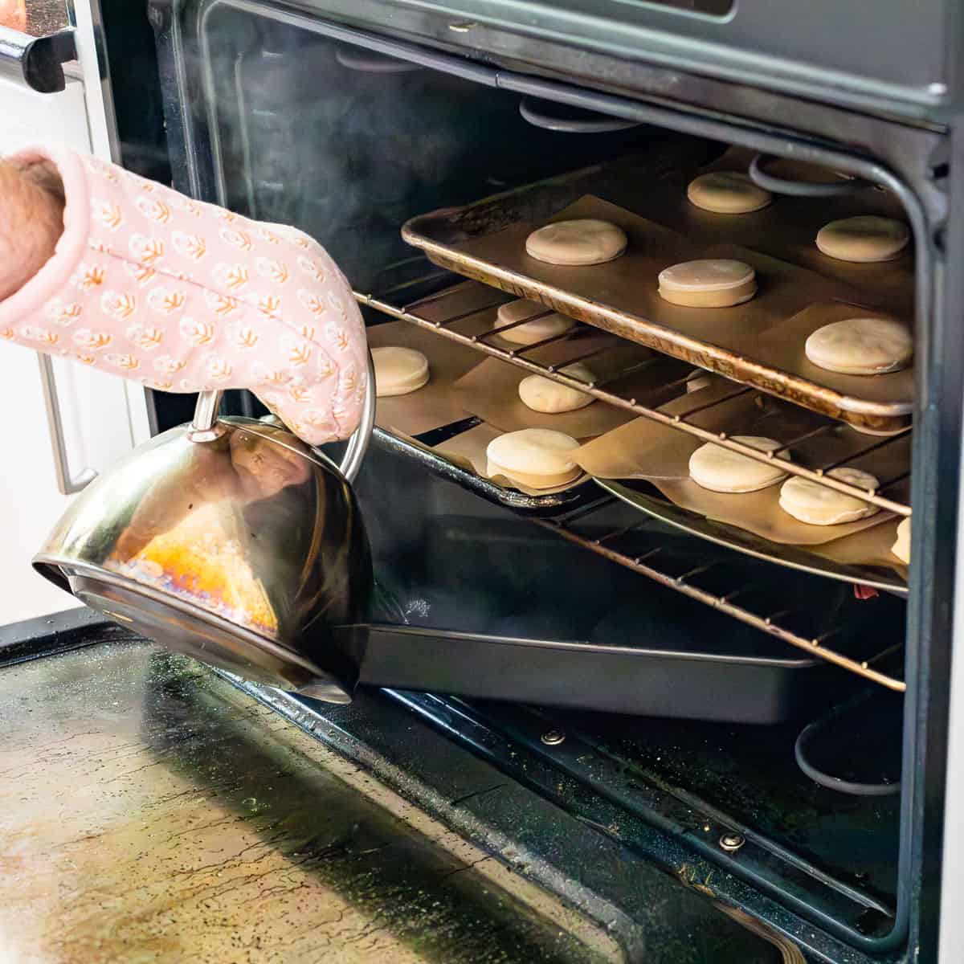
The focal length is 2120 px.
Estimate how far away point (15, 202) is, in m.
1.300
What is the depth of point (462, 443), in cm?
183.7
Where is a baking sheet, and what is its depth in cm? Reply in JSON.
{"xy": [685, 327], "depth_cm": 161.1}
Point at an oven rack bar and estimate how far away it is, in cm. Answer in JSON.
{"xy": [639, 405], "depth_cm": 159.4}
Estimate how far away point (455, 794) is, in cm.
164.5
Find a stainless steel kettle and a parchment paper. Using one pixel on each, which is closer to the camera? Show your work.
Stainless steel kettle: at (227, 548), depth ~ 145.5 cm
Parchment paper: at (743, 419), depth ~ 169.8 cm
Comparison: 145.5 < 169.8
Closer to the camera: stainless steel kettle
